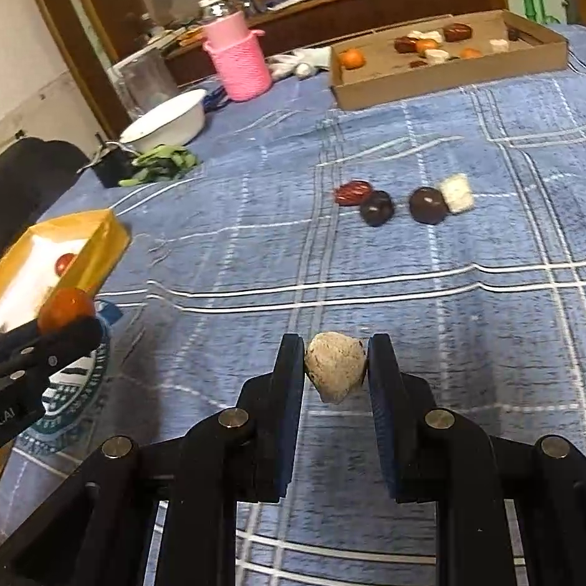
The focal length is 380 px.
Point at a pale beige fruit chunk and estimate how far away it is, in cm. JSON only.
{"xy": [336, 368], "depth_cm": 10.8}
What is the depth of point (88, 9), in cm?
93.6
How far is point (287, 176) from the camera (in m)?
0.329
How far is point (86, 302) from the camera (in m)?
0.170
